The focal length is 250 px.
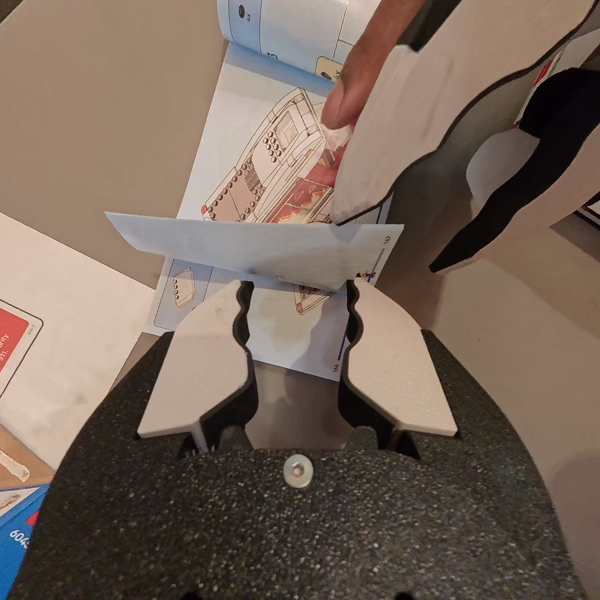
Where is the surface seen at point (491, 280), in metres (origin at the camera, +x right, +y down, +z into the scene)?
(0.135, -0.014, 0.177)

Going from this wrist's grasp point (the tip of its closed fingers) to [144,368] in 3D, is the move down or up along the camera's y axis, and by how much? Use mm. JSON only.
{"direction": "down", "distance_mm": 30}

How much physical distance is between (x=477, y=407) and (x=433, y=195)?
0.509 ft

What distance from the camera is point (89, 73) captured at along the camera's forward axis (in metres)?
0.15

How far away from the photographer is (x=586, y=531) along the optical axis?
0.18 m

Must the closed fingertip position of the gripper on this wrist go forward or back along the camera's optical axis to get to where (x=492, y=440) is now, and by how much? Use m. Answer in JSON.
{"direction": "back", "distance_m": 0.086}

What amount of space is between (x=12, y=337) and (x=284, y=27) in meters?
0.23

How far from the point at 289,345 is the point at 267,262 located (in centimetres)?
5.9

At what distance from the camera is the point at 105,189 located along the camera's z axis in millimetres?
155

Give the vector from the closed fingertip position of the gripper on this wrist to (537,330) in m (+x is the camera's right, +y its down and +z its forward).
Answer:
(0.170, 0.032, 0.036)

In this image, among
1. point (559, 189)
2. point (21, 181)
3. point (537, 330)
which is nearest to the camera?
point (559, 189)

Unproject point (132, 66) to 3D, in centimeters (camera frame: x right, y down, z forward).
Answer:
(-10.5, -14.6, 15.7)

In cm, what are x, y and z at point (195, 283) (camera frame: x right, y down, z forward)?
(-6.5, -1.0, 15.6)

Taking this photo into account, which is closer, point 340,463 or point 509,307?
point 340,463

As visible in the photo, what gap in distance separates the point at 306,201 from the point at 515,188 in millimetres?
104

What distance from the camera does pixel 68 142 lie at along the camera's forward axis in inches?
6.02

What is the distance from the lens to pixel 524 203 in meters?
0.10

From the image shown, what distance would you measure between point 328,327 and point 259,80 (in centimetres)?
16.4

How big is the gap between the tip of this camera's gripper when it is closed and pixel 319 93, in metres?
0.13

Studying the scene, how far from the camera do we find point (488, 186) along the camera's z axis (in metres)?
0.13

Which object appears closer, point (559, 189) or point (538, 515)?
point (538, 515)

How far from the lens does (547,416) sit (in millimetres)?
179

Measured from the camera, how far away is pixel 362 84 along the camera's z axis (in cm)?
8.7

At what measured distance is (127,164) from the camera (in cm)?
15.6

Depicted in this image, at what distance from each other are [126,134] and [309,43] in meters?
0.12

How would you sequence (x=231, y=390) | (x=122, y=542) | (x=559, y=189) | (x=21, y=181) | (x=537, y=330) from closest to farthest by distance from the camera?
(x=122, y=542) < (x=231, y=390) < (x=559, y=189) < (x=21, y=181) < (x=537, y=330)

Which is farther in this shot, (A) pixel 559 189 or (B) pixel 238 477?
(A) pixel 559 189
